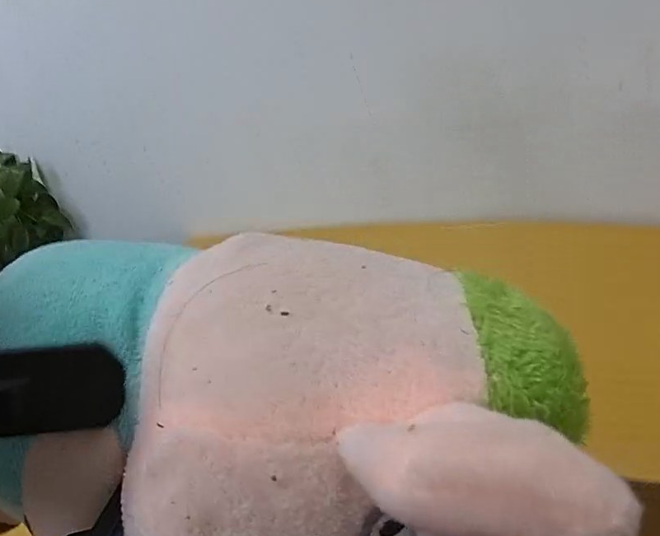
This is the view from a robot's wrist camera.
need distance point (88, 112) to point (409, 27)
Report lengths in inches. That's roughly 24.9 inches.
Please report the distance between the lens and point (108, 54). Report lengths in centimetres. Around 81.5 centimetres.
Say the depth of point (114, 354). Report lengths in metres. Depth: 0.093 metres.
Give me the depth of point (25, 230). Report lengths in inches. That's 37.8 inches.
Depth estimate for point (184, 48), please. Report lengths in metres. The camera is 0.767 metres from point (184, 48).
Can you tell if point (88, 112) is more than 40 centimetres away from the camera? yes
